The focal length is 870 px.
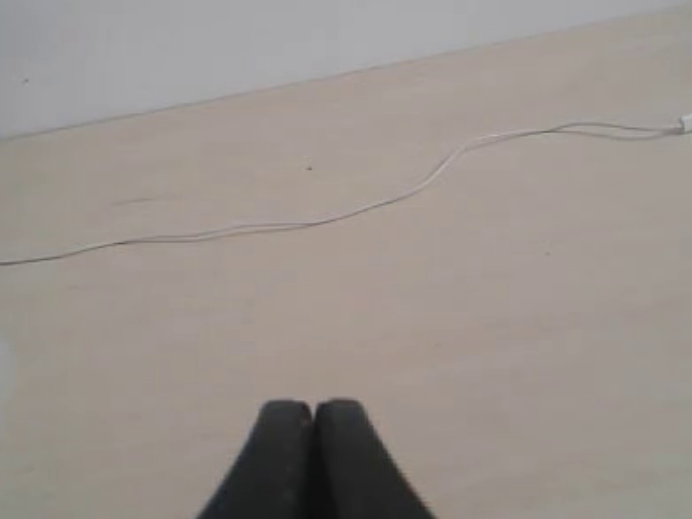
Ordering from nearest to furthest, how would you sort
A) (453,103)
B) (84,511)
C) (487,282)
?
(84,511)
(487,282)
(453,103)

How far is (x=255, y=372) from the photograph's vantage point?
41.0cm

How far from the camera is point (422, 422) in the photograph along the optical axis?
374 mm

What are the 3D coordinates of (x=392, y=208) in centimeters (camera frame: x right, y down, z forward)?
(2.7, -3.1, 51.7)

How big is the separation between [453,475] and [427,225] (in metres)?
0.180

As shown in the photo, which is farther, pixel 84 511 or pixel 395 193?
pixel 395 193

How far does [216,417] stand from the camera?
1.280ft

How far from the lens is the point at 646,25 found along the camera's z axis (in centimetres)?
69.3

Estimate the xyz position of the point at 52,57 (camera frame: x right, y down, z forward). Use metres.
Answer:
(-0.220, -0.151, 0.641)

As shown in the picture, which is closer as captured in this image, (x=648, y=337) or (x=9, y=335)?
(x=648, y=337)

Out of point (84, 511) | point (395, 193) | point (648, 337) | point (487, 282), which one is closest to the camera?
point (84, 511)

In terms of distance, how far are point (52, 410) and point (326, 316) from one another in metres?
0.138

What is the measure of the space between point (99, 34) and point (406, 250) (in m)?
0.312

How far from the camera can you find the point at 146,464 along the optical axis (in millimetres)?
371

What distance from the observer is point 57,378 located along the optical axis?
42.4cm

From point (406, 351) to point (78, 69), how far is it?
38.1 cm

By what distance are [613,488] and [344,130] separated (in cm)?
33.8

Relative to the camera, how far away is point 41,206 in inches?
22.41

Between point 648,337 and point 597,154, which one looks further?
point 597,154

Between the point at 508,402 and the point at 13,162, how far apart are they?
42.3 centimetres

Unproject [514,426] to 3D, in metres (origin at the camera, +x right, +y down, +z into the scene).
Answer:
(0.069, 0.068, 0.367)

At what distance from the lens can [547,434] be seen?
1.187 ft

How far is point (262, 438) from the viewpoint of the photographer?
0.104 meters
